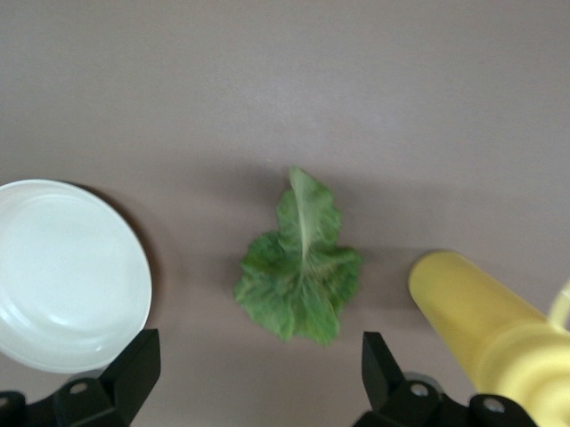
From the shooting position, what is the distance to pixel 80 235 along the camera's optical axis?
0.341 m

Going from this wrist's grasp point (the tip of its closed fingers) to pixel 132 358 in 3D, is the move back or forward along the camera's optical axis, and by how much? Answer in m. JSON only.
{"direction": "back", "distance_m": 0.039}

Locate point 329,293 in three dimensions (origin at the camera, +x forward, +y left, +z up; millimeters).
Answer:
(340, -41, -77)

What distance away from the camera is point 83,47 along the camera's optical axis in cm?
31.2

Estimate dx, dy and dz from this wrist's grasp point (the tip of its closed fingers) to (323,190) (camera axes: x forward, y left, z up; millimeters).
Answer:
(145, -44, 81)

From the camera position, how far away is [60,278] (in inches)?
13.91

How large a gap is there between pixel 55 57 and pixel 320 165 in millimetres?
264

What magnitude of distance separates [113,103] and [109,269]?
6.45 inches

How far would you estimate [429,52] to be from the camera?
29.8 centimetres

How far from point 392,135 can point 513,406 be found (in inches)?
10.02

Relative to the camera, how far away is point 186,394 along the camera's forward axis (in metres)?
0.380

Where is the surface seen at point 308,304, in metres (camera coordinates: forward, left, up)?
(0.334, -0.021, -0.087)

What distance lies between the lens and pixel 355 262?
33.6cm

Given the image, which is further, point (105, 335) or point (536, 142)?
point (105, 335)

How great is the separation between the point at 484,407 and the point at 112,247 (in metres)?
0.337

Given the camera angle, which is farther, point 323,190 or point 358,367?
point 358,367

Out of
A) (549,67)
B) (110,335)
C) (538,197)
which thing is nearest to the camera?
(549,67)

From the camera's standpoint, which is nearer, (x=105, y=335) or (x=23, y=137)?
(x=23, y=137)

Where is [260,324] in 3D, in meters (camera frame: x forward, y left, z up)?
(0.353, 0.027, -0.112)

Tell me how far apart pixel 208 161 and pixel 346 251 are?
15.7 cm

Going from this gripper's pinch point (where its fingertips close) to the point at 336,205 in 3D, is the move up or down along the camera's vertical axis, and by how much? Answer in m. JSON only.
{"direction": "up", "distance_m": 0.069}

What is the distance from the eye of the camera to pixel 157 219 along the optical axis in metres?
0.341

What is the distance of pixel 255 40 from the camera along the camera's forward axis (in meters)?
0.304

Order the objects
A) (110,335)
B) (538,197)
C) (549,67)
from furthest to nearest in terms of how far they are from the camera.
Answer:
(110,335)
(538,197)
(549,67)

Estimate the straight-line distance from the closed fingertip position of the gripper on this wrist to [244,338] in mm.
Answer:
214

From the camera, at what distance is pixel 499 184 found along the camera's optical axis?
31.8 centimetres

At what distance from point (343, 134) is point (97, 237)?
0.851 ft
